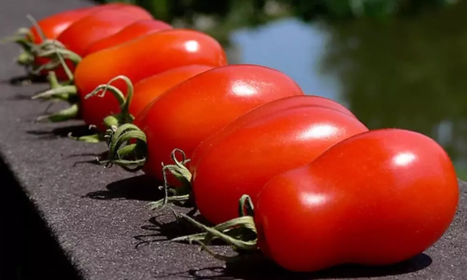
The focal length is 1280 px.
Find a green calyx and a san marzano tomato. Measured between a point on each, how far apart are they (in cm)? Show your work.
Green calyx: at (228, 233), depth ≈ 40.8 cm
San marzano tomato: at (357, 203), depth ≈ 40.0 cm
Difference across the image ≈ 4.1 cm
Depth difference = 40.8 − 40.0 = 0.8 cm
Total distance = √(difference across the image² + depth difference²) = √(4.1² + 0.8²) = 4.2 cm
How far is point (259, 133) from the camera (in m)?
0.437
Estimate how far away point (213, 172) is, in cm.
43.6
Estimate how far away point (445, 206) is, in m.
0.406
